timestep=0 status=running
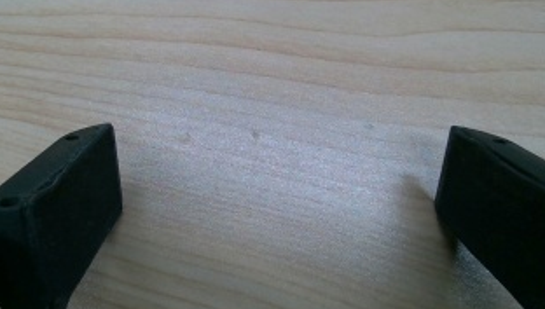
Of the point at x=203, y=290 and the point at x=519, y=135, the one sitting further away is the point at x=519, y=135.
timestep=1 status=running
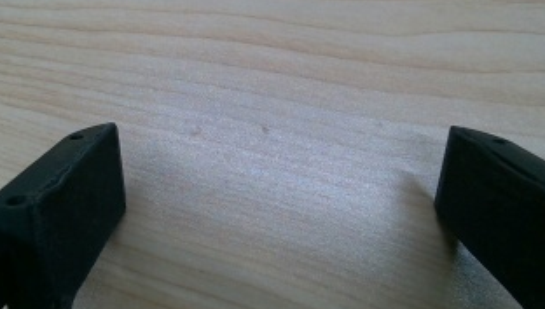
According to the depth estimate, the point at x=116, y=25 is 122 millimetres from the camera.
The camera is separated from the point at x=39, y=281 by 60 millimetres.
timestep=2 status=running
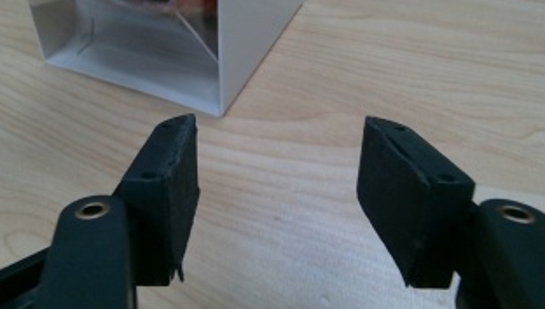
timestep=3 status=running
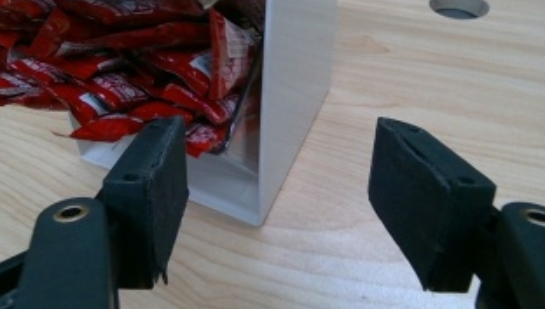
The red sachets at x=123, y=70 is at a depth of 160 millimetres.
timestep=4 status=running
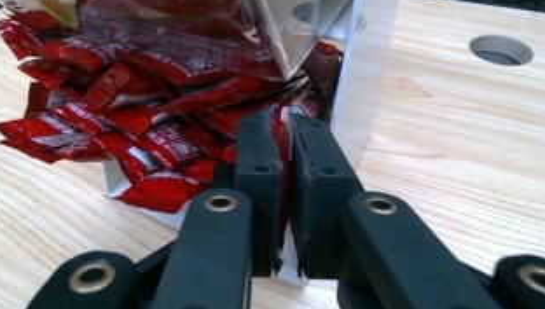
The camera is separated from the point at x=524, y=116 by 284 millimetres.
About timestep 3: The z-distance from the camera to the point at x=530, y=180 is 226 millimetres.
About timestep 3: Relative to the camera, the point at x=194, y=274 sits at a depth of 199 millimetres.
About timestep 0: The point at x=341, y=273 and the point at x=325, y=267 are 4 millimetres apart.
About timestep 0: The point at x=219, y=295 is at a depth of 92 millimetres.
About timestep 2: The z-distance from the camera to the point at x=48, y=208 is 174 millimetres.
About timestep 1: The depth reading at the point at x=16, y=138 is 104 millimetres.
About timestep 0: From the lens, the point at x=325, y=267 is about 96 millimetres away.
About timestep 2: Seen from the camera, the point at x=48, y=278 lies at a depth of 53 millimetres.
